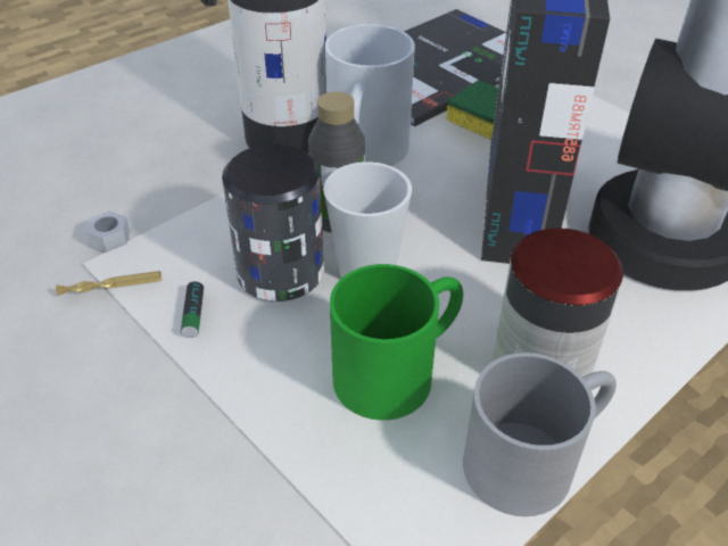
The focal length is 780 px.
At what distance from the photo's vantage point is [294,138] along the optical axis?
2.528 ft

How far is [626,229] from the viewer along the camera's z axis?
657 mm

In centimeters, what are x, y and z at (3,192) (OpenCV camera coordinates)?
(-34.6, -7.7, 75.1)

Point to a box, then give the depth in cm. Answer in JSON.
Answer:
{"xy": [540, 116], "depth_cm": 57.3}

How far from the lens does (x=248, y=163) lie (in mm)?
596

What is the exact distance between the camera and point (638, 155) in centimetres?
60.4

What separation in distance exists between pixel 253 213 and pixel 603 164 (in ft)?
1.27

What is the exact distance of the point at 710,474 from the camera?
5.175ft

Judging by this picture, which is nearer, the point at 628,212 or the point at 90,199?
the point at 628,212

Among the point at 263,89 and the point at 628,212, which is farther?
the point at 263,89

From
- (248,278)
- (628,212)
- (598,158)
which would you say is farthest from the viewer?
(598,158)

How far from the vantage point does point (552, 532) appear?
4.874 feet

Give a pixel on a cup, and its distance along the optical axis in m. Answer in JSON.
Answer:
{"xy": [366, 230], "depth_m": 0.599}

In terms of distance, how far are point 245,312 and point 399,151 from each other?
0.25 metres

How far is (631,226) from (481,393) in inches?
9.66

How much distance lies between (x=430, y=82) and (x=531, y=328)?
17.16 inches

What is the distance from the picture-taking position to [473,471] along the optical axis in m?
0.51

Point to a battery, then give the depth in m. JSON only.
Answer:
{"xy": [192, 309], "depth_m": 0.617}

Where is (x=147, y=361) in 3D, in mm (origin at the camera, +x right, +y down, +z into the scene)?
(-167, 68, 601)

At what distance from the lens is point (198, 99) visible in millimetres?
874
